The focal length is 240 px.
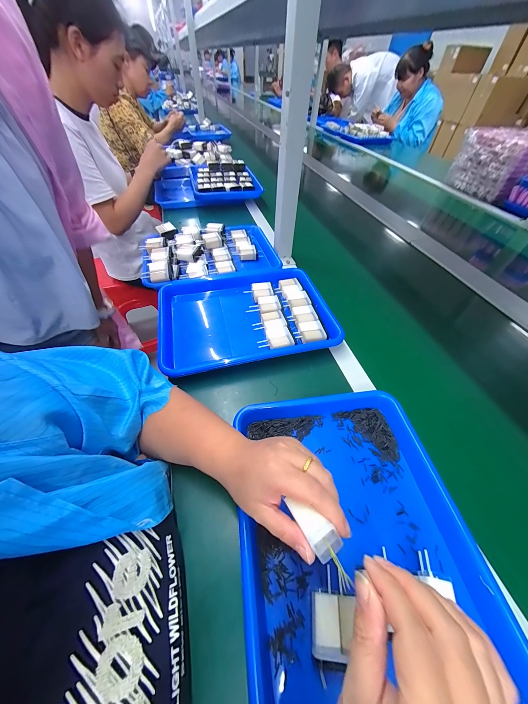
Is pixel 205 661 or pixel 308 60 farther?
pixel 308 60

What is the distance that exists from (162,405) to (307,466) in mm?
189

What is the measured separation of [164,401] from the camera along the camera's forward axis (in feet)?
1.00

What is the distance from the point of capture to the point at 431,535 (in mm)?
282

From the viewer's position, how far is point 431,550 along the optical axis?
0.28 meters

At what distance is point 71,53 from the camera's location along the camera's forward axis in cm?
65.3

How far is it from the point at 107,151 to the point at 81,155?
243 millimetres

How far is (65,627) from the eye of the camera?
161 mm

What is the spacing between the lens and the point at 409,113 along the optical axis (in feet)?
5.95

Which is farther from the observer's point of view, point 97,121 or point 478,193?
point 97,121

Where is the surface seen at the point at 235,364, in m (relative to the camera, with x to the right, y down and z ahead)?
(-0.048, 0.021, 0.414)

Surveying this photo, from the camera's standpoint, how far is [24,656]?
0.477 feet

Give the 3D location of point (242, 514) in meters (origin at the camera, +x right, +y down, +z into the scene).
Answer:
(-0.025, 0.190, 0.286)

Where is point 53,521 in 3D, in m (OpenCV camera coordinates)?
(-0.138, 0.111, 0.160)

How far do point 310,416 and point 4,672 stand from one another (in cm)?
33.1

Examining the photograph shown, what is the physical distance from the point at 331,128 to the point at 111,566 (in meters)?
2.53

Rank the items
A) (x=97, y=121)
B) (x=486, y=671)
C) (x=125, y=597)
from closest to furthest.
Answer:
1. (x=486, y=671)
2. (x=125, y=597)
3. (x=97, y=121)

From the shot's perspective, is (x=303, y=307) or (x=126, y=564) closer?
(x=126, y=564)

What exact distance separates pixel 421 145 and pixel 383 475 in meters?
2.59

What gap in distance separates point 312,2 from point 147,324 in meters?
1.44

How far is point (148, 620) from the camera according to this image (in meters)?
0.20

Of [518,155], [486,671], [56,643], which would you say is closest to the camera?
[486,671]

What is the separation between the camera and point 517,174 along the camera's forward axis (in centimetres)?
92.2
